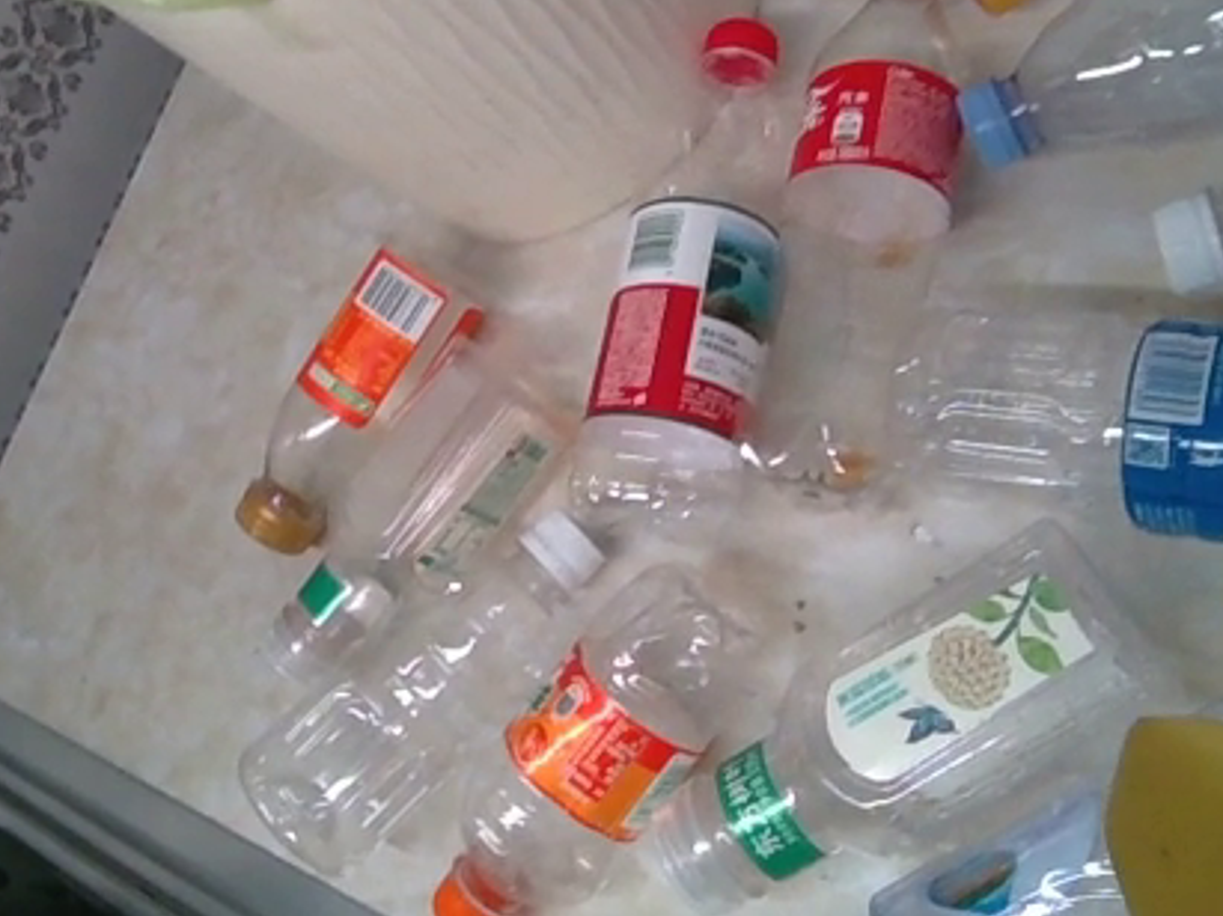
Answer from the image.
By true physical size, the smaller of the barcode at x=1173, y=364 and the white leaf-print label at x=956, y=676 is the barcode.
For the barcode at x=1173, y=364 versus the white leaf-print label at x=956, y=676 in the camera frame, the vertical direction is up.
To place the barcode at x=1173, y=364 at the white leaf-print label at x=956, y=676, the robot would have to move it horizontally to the left in the image.
